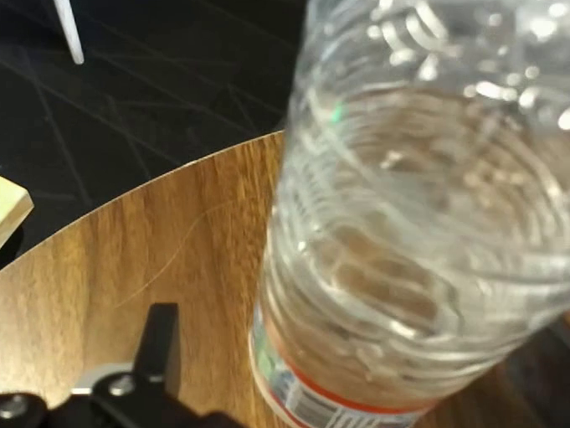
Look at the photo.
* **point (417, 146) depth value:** 3.5 in
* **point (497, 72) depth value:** 3.2 in
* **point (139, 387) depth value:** 4.4 in
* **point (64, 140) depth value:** 52.6 in
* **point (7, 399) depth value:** 4.0 in
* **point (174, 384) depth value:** 5.4 in
